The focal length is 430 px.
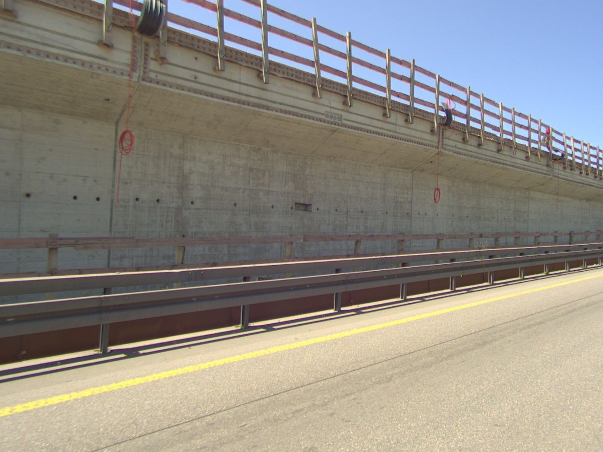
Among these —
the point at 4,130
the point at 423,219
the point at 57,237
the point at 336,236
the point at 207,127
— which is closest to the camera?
the point at 4,130

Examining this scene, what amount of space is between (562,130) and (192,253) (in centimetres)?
2023

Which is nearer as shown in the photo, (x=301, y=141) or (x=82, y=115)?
(x=82, y=115)

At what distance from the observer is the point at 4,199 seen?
7.07 meters

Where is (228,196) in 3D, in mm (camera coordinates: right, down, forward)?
(-1727, -664, 9948)

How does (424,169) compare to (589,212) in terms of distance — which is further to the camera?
(589,212)

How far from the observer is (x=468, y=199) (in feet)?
56.7

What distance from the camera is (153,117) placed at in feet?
27.8

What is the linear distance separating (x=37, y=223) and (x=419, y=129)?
34.5 ft

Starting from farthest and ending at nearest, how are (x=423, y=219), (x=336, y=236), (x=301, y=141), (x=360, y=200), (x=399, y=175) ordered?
(x=423, y=219)
(x=399, y=175)
(x=360, y=200)
(x=301, y=141)
(x=336, y=236)

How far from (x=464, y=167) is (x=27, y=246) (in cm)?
1445

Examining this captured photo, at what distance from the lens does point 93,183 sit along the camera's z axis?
8003 mm

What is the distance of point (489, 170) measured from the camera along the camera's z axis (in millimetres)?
17216

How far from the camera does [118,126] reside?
8.26 m

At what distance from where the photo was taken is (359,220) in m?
13.0

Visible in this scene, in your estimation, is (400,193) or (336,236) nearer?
(336,236)

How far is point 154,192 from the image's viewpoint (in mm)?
8760

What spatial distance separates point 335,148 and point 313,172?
0.94m

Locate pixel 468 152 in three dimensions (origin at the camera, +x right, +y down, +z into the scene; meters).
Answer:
(5.95, -2.53, 15.24)

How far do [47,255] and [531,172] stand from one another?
1898 cm

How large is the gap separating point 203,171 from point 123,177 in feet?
5.82

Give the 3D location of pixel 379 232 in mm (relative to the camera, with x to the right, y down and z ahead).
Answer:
(2454, 193, 13563)

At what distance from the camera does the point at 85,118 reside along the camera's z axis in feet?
25.8
